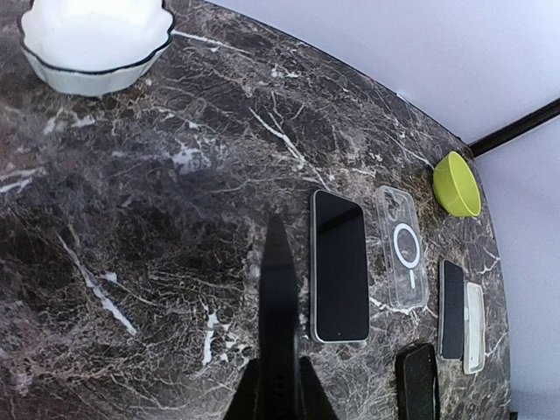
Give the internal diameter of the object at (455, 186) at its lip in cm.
Approx. 10.4cm

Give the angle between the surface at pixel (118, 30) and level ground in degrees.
Approx. 23°

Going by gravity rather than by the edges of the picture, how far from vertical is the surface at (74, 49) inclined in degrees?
Approx. 89°

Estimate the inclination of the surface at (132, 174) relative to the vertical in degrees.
Approx. 90°

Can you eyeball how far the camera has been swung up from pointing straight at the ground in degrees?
Approx. 38°

